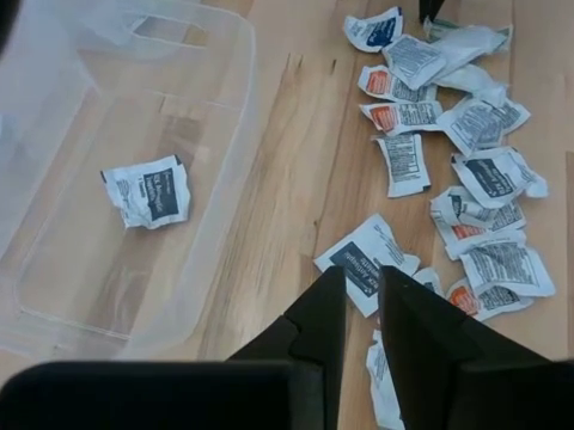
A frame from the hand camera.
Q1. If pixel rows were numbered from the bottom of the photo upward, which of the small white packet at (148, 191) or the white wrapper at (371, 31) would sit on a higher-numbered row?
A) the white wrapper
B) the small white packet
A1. A

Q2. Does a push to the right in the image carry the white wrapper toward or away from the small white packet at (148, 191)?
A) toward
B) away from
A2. B

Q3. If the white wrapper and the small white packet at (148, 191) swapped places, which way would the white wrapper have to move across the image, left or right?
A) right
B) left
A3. B

